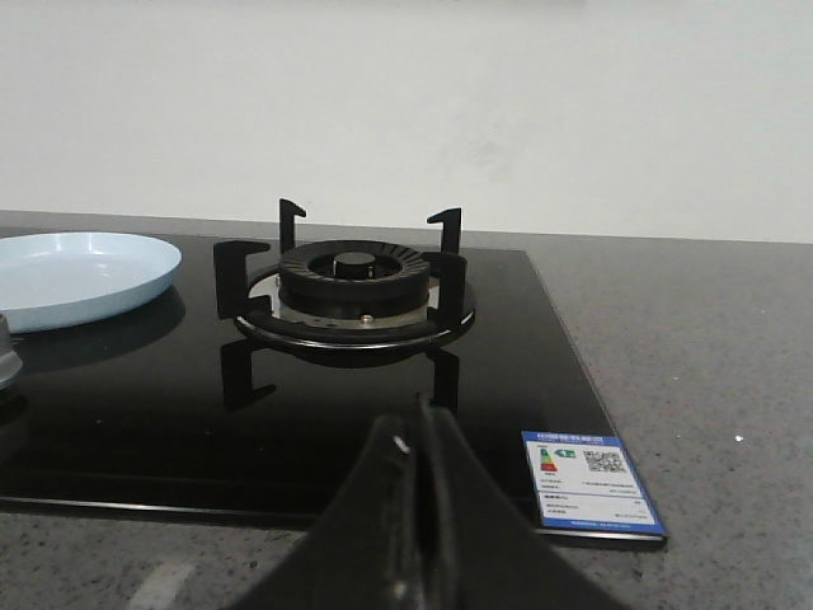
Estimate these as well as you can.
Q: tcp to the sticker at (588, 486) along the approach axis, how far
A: To be level with the sticker at (588, 486), the gripper must still advance 120 millimeters.
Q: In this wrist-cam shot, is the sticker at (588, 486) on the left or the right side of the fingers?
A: The sticker at (588, 486) is positioned to the gripper's right.
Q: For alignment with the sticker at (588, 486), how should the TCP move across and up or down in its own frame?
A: In the end effector's frame, pointing the fingers straight at the sticker at (588, 486) calls for a shift of 74 millimeters to the right and 97 millimeters down.
